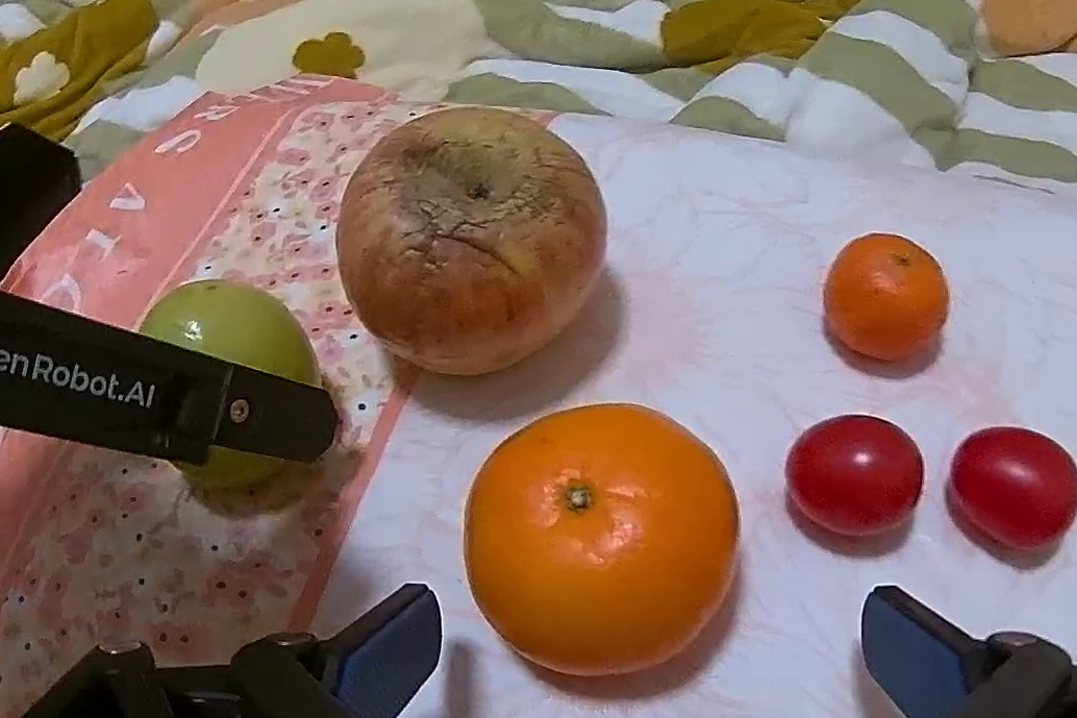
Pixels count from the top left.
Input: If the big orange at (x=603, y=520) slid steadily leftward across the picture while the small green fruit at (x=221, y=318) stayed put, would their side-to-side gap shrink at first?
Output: yes
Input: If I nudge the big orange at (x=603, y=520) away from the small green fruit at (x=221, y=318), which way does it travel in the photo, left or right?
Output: right
